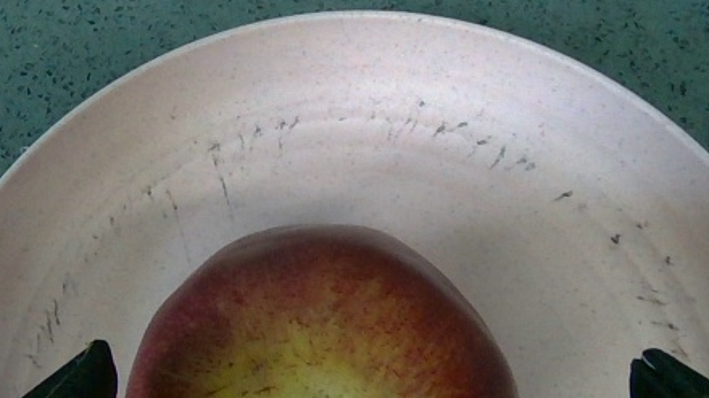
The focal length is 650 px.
**Question:** which way to nudge the arm for the plate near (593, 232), left or right
**Answer:** right

**Question:** How far does the arm still need to advance before the fingertips are even with the plate?
**Answer:** ~0.078 meters

